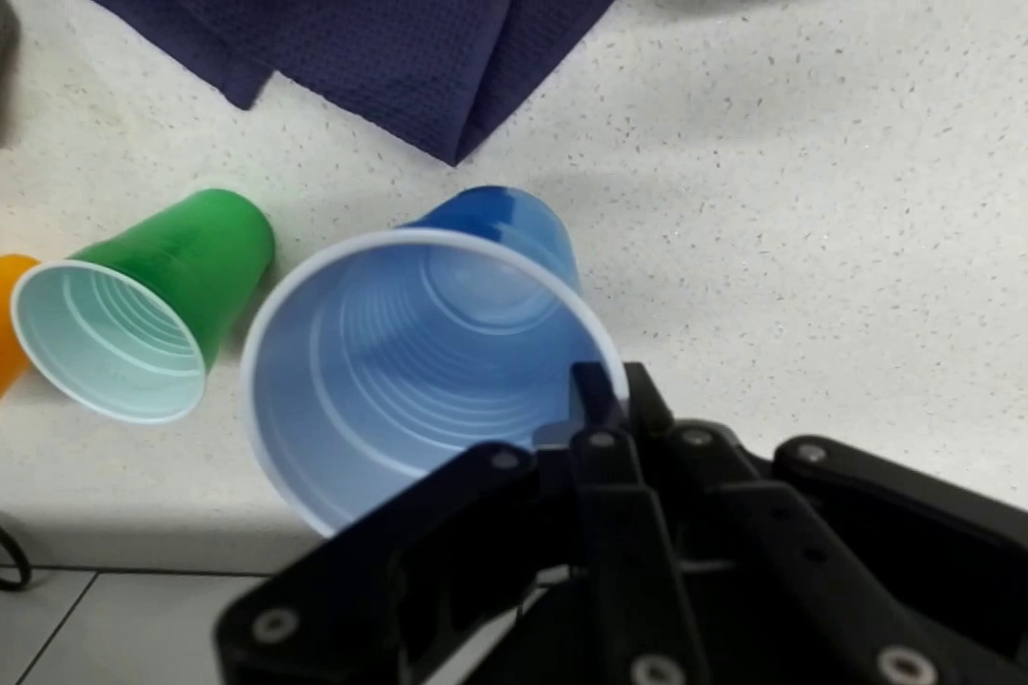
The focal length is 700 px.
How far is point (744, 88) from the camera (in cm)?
32.8
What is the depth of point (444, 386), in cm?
23.5
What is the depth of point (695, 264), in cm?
38.4
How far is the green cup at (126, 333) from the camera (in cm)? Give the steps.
True span ≈ 12.0 cm
Edges: (42, 372), (263, 271)
Span in the image = sqrt((263 - 42)^2 + (372 - 271)^2) = 243 px
Distance = focal length * true span / span in the image = 700 * 12.0 / 243 = 34.6 cm
